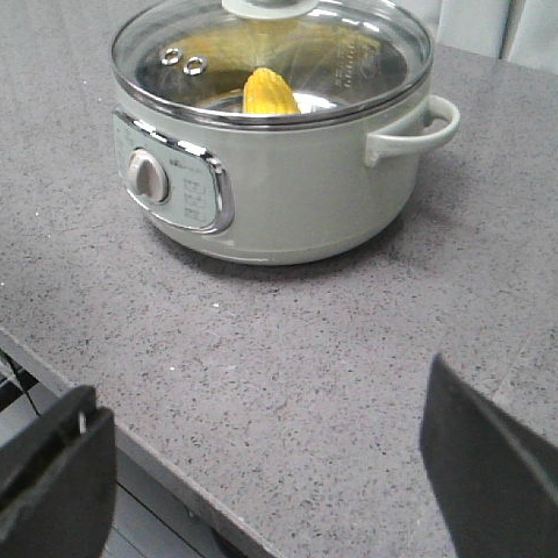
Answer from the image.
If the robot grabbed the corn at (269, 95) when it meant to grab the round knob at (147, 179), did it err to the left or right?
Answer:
right
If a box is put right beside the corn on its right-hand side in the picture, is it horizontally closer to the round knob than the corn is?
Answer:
no
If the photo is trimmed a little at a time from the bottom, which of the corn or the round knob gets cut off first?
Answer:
the round knob
